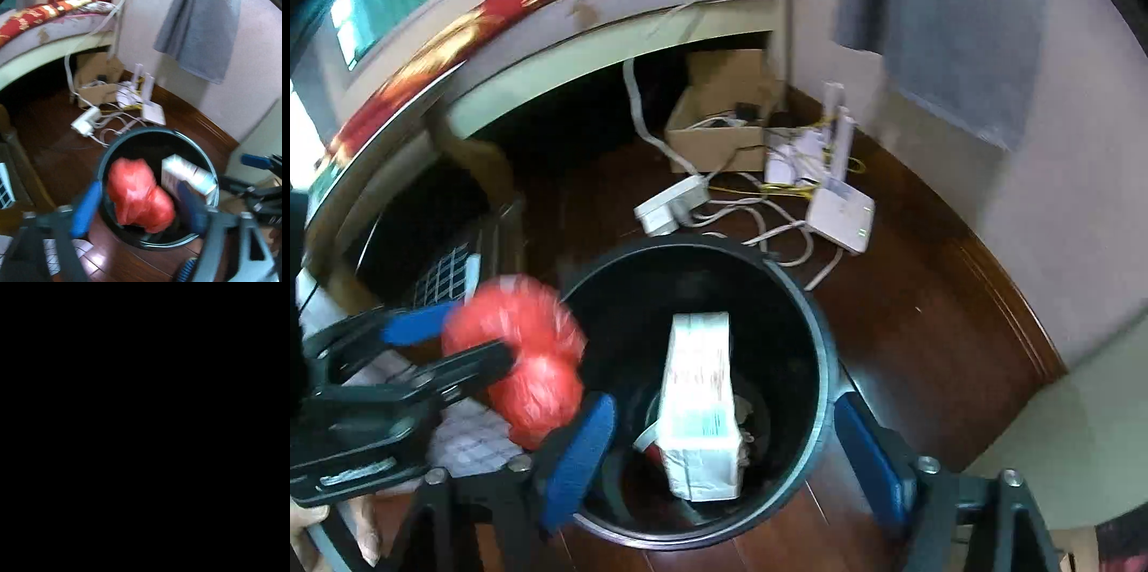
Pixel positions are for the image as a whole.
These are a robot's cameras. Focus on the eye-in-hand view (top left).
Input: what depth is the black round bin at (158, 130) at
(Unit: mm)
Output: Estimated at 285 mm.
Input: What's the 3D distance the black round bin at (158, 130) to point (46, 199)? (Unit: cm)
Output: ~35.0 cm
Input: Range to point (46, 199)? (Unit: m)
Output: Approximately 0.272 m.
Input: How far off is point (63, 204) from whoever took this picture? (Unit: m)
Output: About 0.355 m from the camera.
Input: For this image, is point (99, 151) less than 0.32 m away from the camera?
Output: no
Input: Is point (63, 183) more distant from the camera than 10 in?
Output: yes
